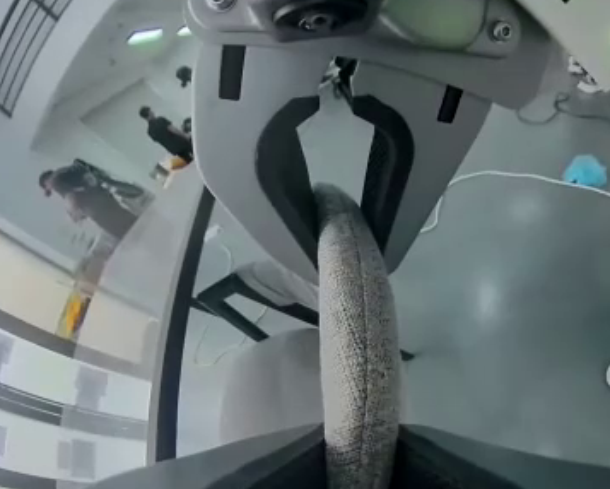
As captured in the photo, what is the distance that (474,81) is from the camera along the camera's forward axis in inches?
2.15

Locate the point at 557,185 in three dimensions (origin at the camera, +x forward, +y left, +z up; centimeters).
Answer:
(78.6, -104.0, 31.3)

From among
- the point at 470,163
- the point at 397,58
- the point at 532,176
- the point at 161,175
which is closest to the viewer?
the point at 397,58

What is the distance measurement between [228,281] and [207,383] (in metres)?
1.26

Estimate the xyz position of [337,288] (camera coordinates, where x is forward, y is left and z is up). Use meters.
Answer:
(0.091, -0.011, -0.015)

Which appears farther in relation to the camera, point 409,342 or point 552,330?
point 409,342

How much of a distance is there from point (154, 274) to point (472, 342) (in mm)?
900

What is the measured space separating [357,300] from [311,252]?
25mm

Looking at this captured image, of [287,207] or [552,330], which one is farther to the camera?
[552,330]

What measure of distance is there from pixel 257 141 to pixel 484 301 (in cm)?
95.2

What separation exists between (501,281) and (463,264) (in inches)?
6.40

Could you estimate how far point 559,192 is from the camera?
767mm

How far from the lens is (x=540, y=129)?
3.253 feet

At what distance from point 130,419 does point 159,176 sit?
6180mm

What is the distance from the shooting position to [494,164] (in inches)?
41.08

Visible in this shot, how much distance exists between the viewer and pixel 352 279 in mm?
90

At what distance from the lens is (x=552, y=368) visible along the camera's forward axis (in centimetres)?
48.9

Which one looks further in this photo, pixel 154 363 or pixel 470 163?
pixel 470 163

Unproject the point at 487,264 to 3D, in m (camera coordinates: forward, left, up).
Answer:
(0.814, -0.679, -0.051)

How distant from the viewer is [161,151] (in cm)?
540.4

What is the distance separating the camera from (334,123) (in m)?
2.49

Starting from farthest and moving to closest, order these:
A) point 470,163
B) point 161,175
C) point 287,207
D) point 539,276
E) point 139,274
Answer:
point 161,175 > point 470,163 > point 539,276 > point 139,274 > point 287,207

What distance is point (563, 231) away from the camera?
2.243 feet
